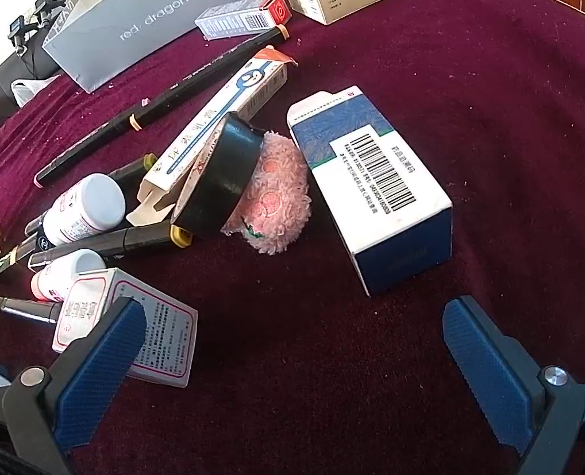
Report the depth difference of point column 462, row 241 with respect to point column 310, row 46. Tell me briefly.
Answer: Looks like -11.4 cm.
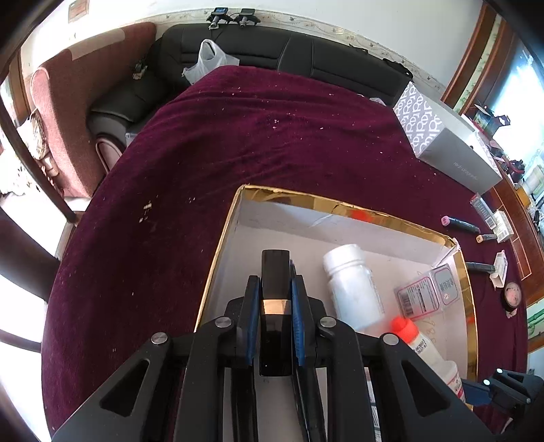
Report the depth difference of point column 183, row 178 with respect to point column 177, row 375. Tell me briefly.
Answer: Looks like 11.5 cm.
